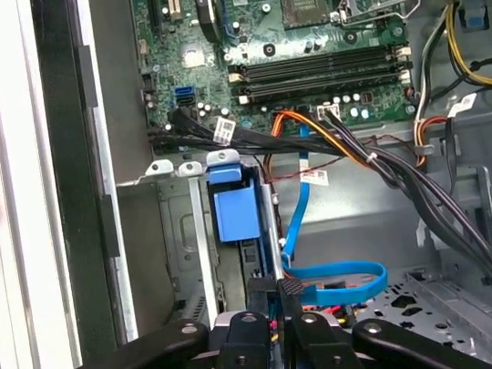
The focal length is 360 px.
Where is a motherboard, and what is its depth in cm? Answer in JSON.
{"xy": [256, 25], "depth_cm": 33.4}
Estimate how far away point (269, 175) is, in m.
0.274
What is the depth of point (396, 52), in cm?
31.7
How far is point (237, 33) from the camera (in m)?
0.334
